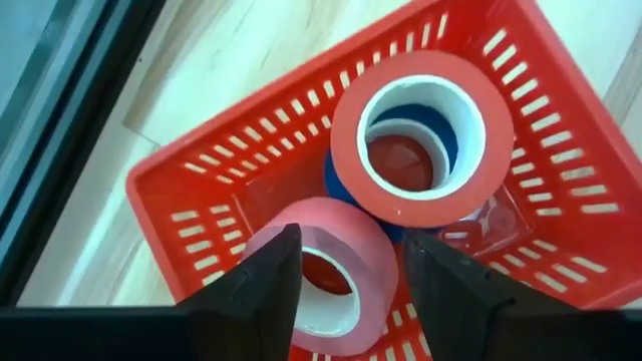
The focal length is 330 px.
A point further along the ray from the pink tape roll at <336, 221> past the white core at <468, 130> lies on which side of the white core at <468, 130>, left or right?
Right.
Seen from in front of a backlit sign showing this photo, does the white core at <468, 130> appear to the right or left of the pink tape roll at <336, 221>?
Right.
